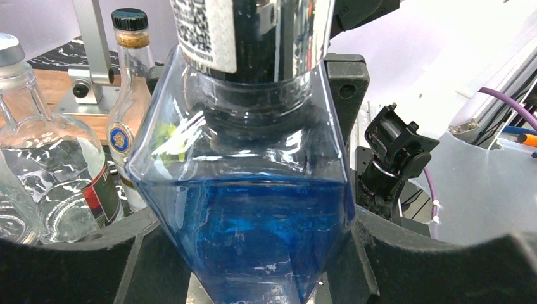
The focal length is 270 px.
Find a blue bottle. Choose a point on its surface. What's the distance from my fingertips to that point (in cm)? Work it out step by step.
Where the fingertips would meet: at (259, 187), depth ≈ 14.9 cm
Blue bottle: at (237, 172), depth ≈ 6.4 cm
Forward = object depth - fingertip depth = 6.4 - 14.9 = -8.5 cm
Right of the fingertips ≈ -0.4 cm
Down from the fingertips ≈ -1.4 cm
Straight-line distance = sqrt(forward^2 + right^2 + down^2) = sqrt((-8.5)^2 + (-0.4)^2 + (-1.4)^2) = 8.6 cm
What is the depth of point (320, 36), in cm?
6.2
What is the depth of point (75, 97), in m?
0.493
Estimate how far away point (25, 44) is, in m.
0.652
